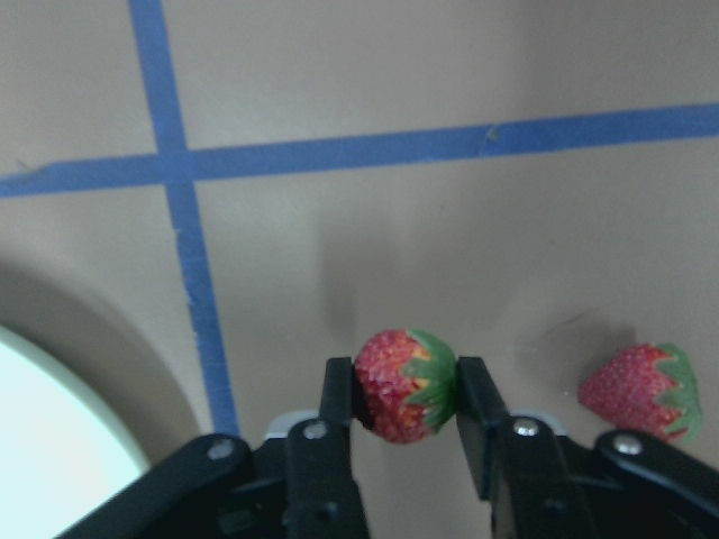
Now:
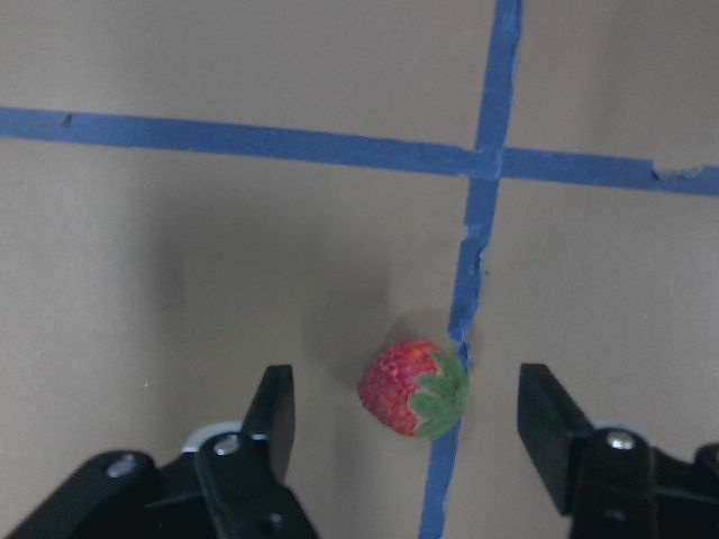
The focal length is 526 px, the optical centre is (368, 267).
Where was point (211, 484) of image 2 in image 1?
on the gripper
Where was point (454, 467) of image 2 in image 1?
out of view
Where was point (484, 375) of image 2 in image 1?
out of view
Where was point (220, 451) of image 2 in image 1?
on the gripper
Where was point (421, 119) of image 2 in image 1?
out of view
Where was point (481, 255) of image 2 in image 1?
out of view
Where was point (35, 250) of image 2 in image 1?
[458, 275]
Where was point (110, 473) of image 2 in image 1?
on the gripper
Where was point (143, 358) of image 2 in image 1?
[567, 368]
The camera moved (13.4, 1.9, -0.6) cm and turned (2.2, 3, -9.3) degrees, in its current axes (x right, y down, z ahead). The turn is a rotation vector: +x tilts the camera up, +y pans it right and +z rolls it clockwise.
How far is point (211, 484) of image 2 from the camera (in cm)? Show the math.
Same point in image 1: it moves with the camera, so can't triangulate
Depth by eye ≈ 9.4 cm
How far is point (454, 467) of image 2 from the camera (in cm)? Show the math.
Same point in image 1: out of view, so can't triangulate
Depth by eye ≈ 20.0 cm
